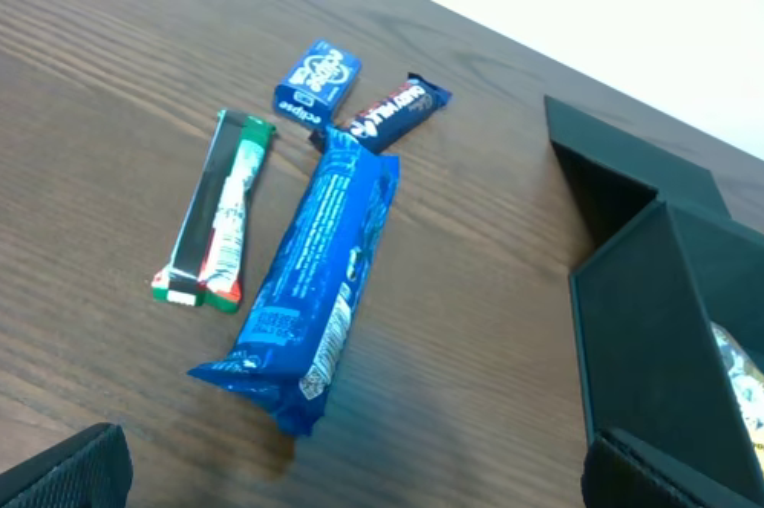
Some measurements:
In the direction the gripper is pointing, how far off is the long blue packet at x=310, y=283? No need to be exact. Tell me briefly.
11 cm forward.
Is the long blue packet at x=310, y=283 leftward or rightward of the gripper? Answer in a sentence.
It's left for the long blue packet at x=310, y=283.
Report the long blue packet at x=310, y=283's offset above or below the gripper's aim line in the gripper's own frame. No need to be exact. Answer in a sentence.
You'd move 2 cm down.
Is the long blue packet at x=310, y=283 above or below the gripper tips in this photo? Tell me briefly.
The long blue packet at x=310, y=283 appears above the gripper tips in the photo.
